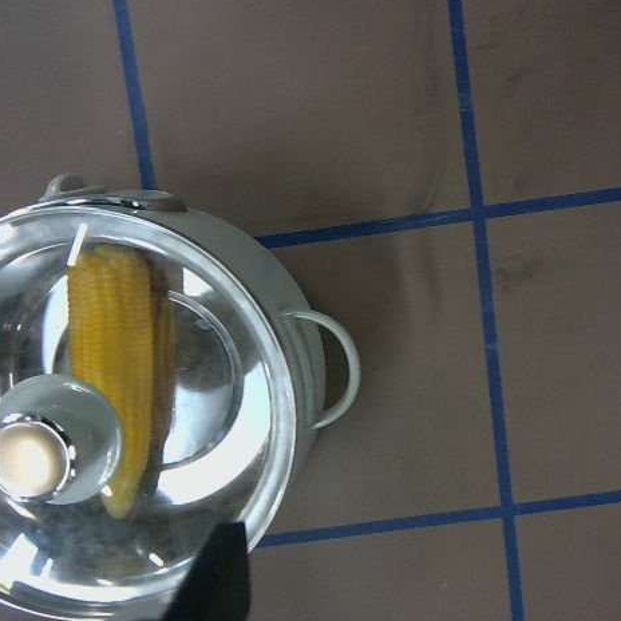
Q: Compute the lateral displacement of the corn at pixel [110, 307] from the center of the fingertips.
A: left 18.2 cm
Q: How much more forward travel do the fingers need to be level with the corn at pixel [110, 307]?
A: about 22.4 cm
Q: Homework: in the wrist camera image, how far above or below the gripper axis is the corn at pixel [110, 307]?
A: up 3.4 cm
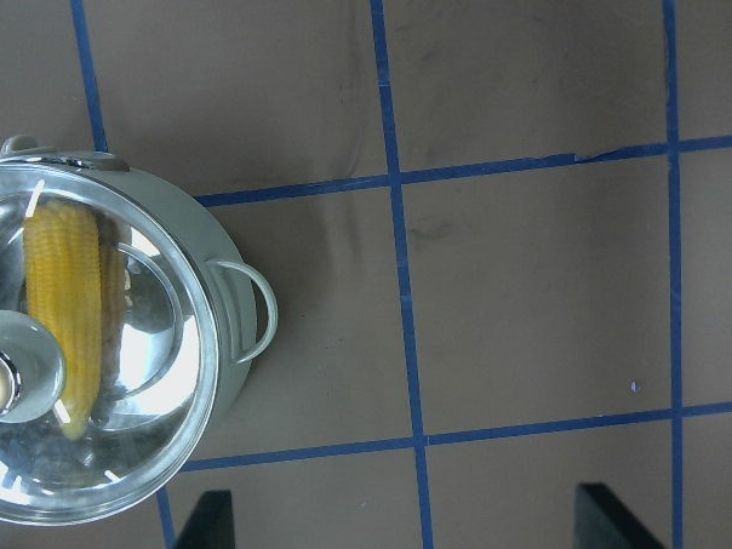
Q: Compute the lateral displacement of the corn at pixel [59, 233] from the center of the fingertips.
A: left 22.0 cm
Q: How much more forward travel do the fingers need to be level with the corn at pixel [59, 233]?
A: about 23.8 cm
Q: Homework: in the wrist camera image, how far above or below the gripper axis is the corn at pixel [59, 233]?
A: up 7.7 cm
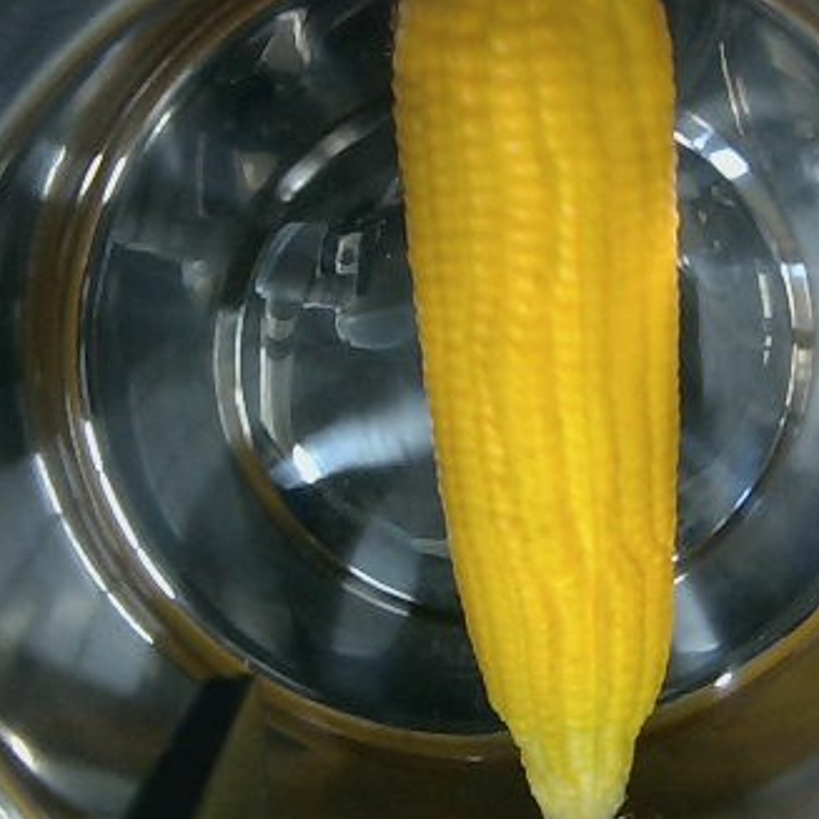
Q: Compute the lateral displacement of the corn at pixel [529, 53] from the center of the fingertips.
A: left 1.0 cm
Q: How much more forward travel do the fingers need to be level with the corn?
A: about 3.5 cm
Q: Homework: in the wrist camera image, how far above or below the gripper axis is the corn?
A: up 9.1 cm
